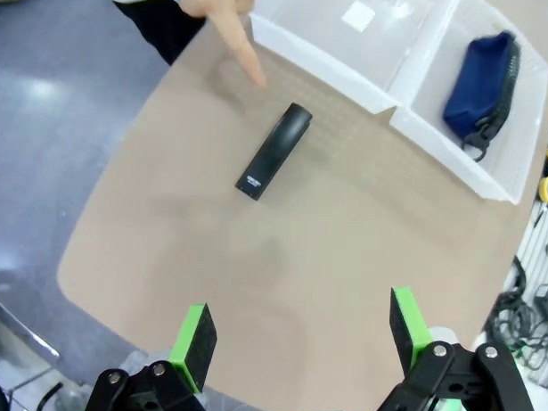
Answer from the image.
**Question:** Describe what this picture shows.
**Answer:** A robot gripper with two green and black fingers faces a tan table holding a black oblong object and a white divided bin with a blue pouch in it, while a person's hand points from the top edge.

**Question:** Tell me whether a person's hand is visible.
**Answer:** Yes, a person's hand is visible near the top of the photo.

**Question:** What's the straight distance from the spot at pixel <489, 259> over to the tan table at <168, 225> (inches)? Leave out the unit.
**Answer:** 18.6

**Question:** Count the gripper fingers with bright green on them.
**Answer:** Two gripper fingers.

**Question:** Can you measure the spot at pixel <41, 250> to the spot at pixel <172, 140> (inches)? Leave out the unit.
**Answer:** 50.3

**Question:** Distance to the spot at pixel <531, 290> exceeds distance to the tan table at <168, 225> by how much (inches)? Leave out the unit.
**Answer:** 8.3

**Question:** Let me know the depth of the spot at pixel <398, 57>. Give it in inches. Leave out the unit.
**Answer:** 16.4

